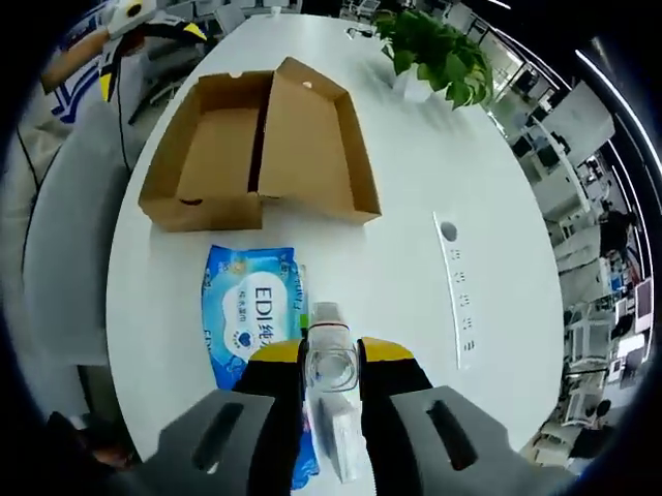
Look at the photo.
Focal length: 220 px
Would point (x=207, y=244) be farther from the viewpoint than point (x=506, y=293)? Format: JSON

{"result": false}

For this image, determine the depth of point (x=269, y=242). Answer in cm. Format: JSON

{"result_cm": 28.4}

How far away does point (x=262, y=245) sit from the point where this was shot? Answer in cm. Format: JSON

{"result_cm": 28.1}

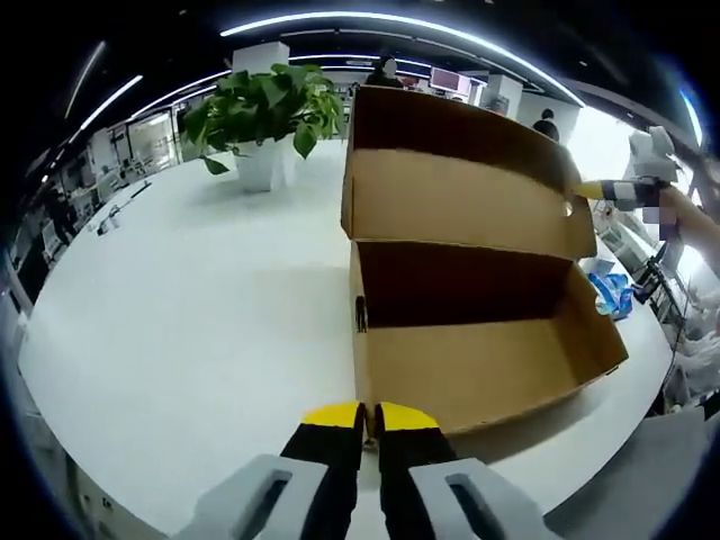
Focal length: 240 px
Would point (x=339, y=313) be farther from the viewpoint than the shoe box at (x=484, y=372)? Format: JSON

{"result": true}

For this image, determine the depth of the white table at (x=190, y=304). Answer in cm. Format: JSON

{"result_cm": 24.1}

How far away does the potted plant at (x=266, y=107) sit from the point where this was shot? Answer in cm. Format: JSON

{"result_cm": 28.4}

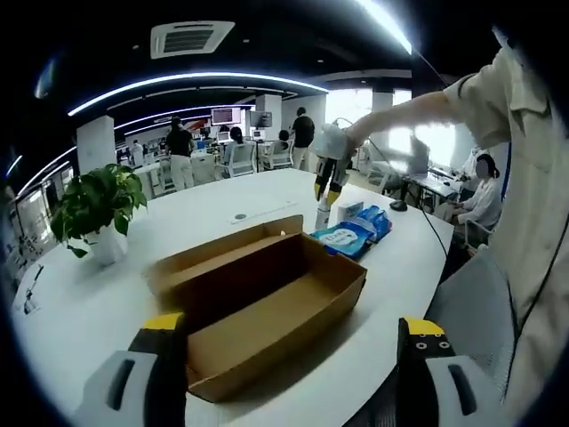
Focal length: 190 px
Would point (x=194, y=111) be farther from the viewpoint than the brown cardboard shoe box at (x=267, y=298)? Format: JSON

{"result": true}

For this image, determine the depth of point (x=303, y=176). Answer in cm. Format: JSON

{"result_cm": 112.2}

How far away does the blue soft wipes pack at (x=348, y=236) sit from the point where this was shot? Answer in cm. Format: JSON

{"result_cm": 45.6}

